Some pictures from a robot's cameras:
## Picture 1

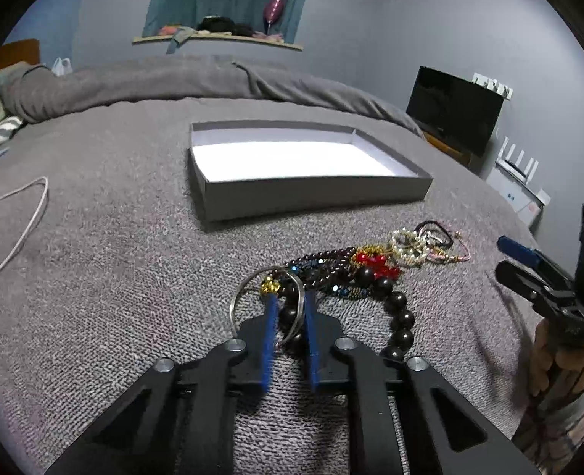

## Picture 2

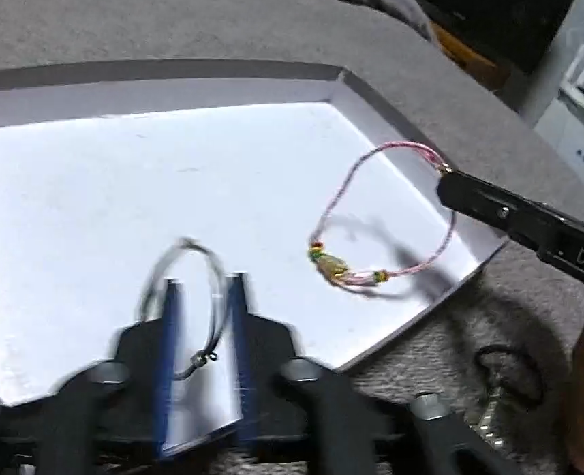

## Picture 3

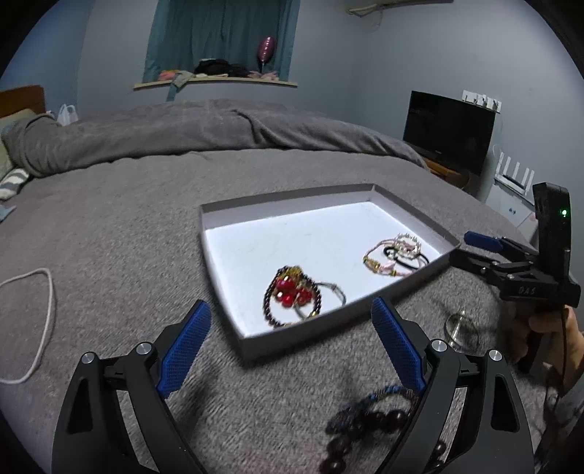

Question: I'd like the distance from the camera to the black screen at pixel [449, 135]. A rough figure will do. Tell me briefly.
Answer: I'd say 1.14 m.

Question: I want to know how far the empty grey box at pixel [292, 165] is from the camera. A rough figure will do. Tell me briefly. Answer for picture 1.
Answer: The depth is 0.30 m.

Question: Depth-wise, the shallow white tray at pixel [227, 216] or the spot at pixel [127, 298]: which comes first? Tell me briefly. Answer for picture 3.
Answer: The spot at pixel [127, 298] is closer.

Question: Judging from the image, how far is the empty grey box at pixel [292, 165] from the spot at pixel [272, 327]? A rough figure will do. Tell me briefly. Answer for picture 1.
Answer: Roughly 0.24 m.

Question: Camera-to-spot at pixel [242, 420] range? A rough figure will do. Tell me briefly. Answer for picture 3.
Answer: 0.11 m.

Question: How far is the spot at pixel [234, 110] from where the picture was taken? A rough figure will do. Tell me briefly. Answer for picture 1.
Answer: Depth: 0.50 m.

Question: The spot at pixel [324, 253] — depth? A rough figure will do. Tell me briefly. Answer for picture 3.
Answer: Somewhere near 0.26 m.

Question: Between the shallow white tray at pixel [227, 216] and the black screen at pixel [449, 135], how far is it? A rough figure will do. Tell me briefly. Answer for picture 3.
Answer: Roughly 1.59 m in a straight line.

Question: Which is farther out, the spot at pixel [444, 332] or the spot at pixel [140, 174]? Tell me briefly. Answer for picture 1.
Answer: The more distant is the spot at pixel [140, 174].

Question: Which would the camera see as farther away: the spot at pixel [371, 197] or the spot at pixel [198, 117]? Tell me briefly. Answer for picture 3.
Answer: It would be the spot at pixel [198, 117].

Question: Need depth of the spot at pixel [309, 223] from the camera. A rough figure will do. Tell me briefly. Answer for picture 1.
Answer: The spot at pixel [309, 223] sits about 0.20 m away.

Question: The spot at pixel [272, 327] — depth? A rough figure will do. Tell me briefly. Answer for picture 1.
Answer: 0.09 m or so.

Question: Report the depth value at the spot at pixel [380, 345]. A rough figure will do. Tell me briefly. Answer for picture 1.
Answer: The camera is 0.12 m from the spot at pixel [380, 345].

